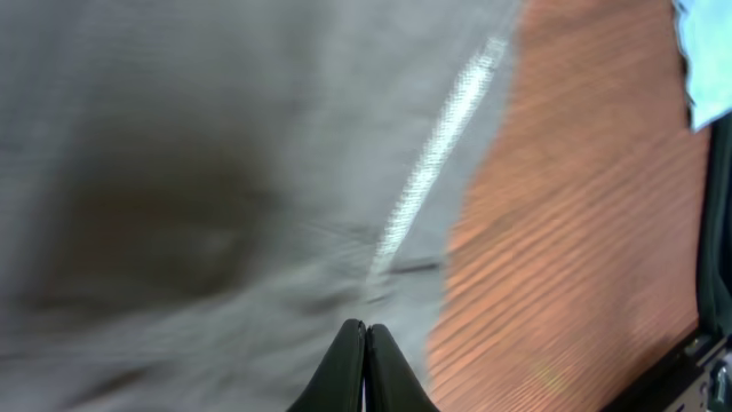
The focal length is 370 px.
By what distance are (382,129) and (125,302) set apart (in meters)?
0.115

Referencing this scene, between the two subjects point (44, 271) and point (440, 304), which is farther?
point (440, 304)

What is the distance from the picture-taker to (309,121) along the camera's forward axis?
0.466 feet

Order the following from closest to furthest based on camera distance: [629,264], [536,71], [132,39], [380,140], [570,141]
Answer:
[132,39] → [380,140] → [536,71] → [570,141] → [629,264]

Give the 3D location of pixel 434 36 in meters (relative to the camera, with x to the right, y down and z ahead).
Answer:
(0.028, -0.073, 0.158)

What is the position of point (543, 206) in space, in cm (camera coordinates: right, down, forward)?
(10.2, 0.0, 21.4)

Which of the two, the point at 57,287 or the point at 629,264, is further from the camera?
the point at 629,264

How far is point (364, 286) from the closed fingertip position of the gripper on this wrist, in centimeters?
7.4

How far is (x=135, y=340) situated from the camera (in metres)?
0.130

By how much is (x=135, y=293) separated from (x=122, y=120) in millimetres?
58

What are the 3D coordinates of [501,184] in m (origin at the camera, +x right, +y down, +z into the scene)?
(0.070, -0.012, 0.195)

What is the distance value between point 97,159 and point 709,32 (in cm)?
34.8

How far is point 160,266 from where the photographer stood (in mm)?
129

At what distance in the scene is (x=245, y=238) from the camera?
0.140m

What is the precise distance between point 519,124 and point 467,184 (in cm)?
4.4

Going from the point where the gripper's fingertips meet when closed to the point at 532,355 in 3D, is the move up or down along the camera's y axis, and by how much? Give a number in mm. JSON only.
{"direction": "down", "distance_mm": 62}

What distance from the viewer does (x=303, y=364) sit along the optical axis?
0.535 feet

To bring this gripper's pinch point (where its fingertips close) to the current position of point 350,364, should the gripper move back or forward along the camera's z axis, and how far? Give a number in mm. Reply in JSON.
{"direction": "back", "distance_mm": 26}

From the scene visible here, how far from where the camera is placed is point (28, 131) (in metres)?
0.106

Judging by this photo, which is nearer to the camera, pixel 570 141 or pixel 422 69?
pixel 422 69

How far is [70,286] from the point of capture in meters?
0.118

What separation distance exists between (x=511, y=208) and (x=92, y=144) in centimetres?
18.7

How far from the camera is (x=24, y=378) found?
11.8 cm

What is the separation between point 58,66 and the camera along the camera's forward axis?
106 mm

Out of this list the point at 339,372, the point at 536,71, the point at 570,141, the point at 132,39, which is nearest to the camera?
the point at 339,372

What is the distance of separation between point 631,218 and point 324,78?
240mm

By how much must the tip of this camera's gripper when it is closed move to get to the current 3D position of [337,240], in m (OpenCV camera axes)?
(-0.012, -0.019, 0.063)
